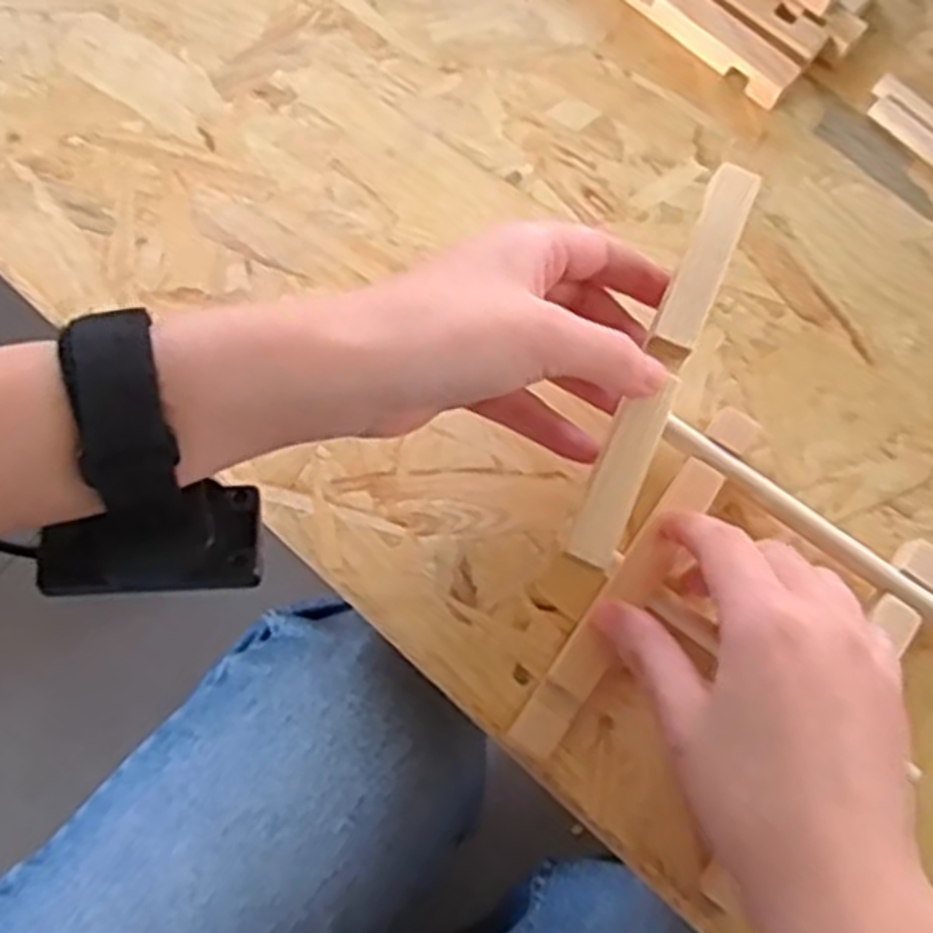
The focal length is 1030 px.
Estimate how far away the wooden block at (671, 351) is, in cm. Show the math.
Endpoints: (741, 170), (584, 563)
Physical span ≈ 14.6 cm
Span in the image = √((741 − 584)² + (563 − 170)²) = 423 px
Depth = focal length × physical span ÷ span in the image = 1030 × 14.6 ÷ 423 = 35.6 cm
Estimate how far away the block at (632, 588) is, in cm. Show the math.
Endpoints: (745, 413), (525, 752)
Physical span ≈ 14.8 cm
Span in the image = √((745 − 525)² + (752 − 413)²) = 404 px
Depth = focal length × physical span ÷ span in the image = 1030 × 14.8 ÷ 404 = 37.7 cm
